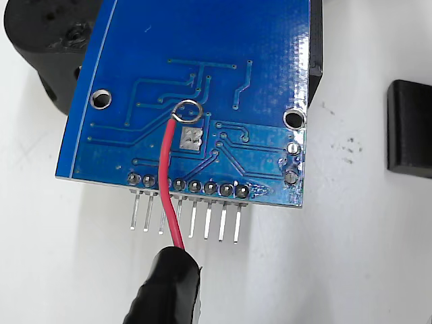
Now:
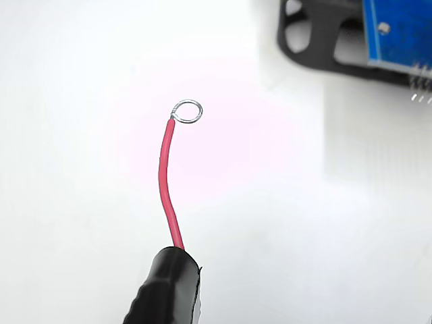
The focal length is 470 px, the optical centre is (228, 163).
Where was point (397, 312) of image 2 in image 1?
out of view
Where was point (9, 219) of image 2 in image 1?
out of view
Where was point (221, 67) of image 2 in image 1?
out of view
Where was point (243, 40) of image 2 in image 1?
[11, 78]
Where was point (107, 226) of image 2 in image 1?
out of view
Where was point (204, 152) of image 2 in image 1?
out of view
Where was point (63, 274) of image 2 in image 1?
out of view
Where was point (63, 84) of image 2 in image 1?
out of view
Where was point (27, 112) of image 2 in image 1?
out of view
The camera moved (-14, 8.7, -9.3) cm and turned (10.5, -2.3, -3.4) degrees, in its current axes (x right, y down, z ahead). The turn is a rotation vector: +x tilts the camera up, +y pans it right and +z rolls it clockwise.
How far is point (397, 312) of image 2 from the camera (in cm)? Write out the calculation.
Same point in image 1: out of view, so can't triangulate
Estimated depth ≈ 25.5 cm
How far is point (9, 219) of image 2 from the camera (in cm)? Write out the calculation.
Same point in image 1: out of view, so can't triangulate
Estimated depth ≈ 29.3 cm
